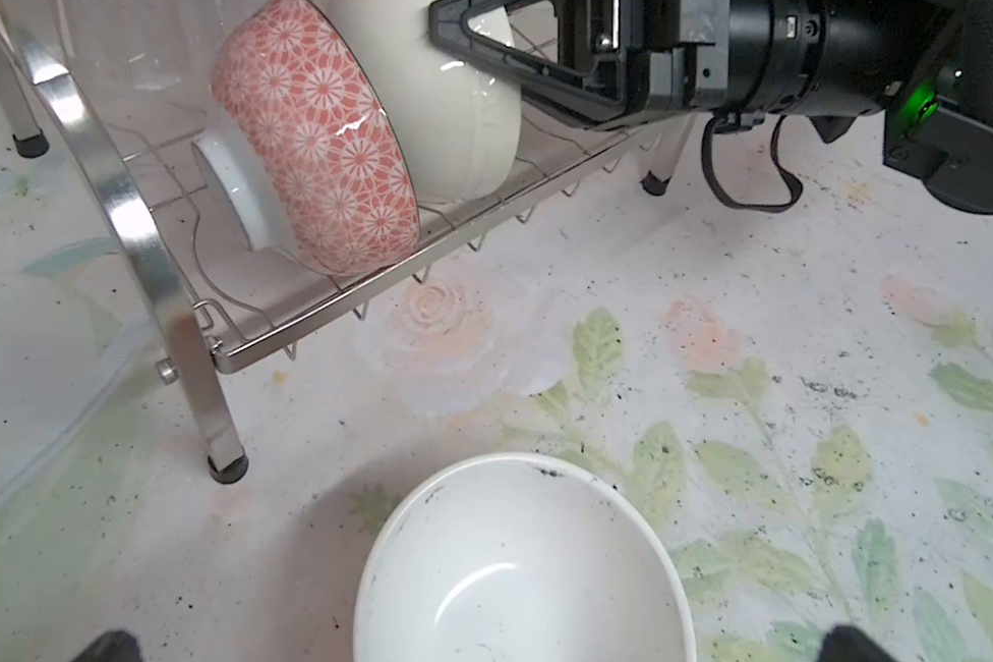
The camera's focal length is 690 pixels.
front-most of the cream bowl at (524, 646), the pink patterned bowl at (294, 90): the pink patterned bowl
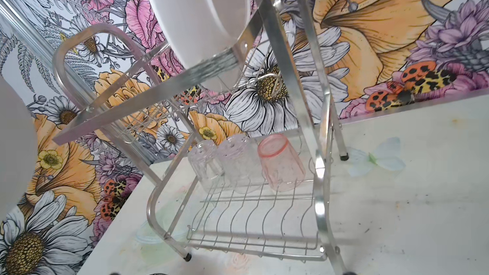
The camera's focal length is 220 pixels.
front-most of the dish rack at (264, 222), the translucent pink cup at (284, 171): the translucent pink cup
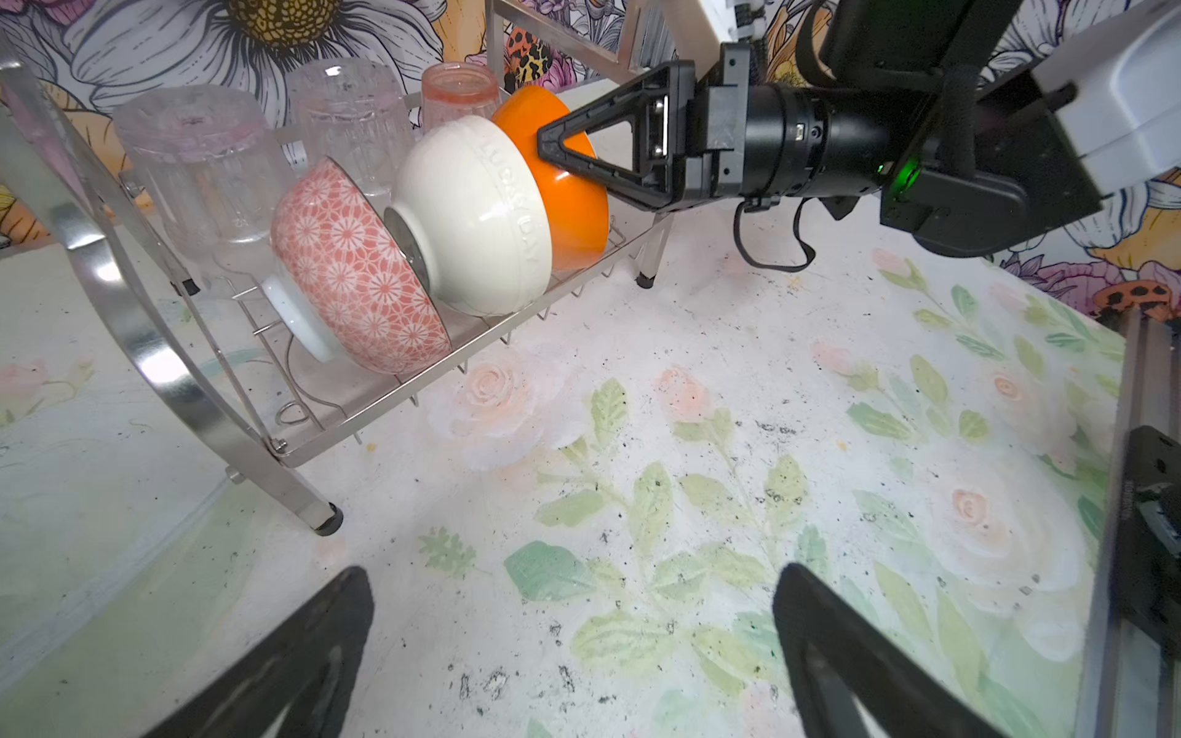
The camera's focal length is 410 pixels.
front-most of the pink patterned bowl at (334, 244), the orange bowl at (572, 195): the pink patterned bowl
